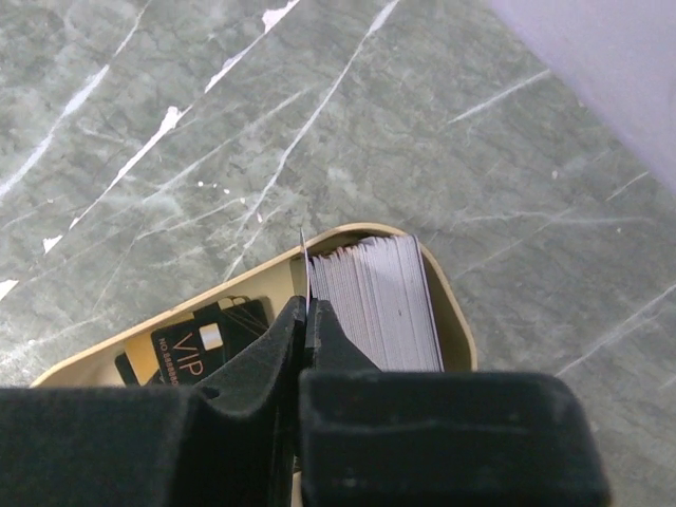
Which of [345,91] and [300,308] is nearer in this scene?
[300,308]

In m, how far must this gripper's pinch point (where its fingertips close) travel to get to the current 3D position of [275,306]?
0.083

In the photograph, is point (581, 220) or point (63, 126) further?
point (581, 220)

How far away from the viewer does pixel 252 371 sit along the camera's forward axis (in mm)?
84

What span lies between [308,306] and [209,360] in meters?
0.098

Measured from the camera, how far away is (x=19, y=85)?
0.214 metres

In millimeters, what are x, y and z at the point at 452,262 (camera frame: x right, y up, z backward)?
(61, -5, -245)

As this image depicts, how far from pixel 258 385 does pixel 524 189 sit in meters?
0.217

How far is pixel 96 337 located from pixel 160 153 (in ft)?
0.308

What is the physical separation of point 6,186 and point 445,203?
0.217 m

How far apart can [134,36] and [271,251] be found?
0.414ft

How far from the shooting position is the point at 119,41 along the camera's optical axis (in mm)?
221

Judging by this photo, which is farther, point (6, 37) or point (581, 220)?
point (581, 220)

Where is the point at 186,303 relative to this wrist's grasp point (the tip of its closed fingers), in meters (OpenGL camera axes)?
(-0.063, -0.006, -0.066)

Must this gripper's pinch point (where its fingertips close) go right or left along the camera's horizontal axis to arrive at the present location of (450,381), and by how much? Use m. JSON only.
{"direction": "right", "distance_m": 0.017}

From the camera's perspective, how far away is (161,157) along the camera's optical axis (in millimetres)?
223

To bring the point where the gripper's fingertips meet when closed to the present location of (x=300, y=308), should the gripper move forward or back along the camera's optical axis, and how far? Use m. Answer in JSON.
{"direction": "back", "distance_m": 0.019}

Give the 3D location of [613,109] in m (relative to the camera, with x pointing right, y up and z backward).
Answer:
(0.152, 0.080, -0.253)

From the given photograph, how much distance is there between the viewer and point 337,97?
237 mm

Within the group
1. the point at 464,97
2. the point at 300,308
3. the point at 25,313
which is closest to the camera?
the point at 300,308

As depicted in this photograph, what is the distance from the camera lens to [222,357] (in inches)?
8.38

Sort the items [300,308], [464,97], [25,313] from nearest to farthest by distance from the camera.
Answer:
1. [300,308]
2. [25,313]
3. [464,97]

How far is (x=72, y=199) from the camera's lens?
216mm

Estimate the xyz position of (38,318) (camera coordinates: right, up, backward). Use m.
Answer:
(-0.142, -0.031, -0.213)

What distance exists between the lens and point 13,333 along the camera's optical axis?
0.693ft

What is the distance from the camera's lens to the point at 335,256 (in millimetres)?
179

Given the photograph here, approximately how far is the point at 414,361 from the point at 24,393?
15.8cm
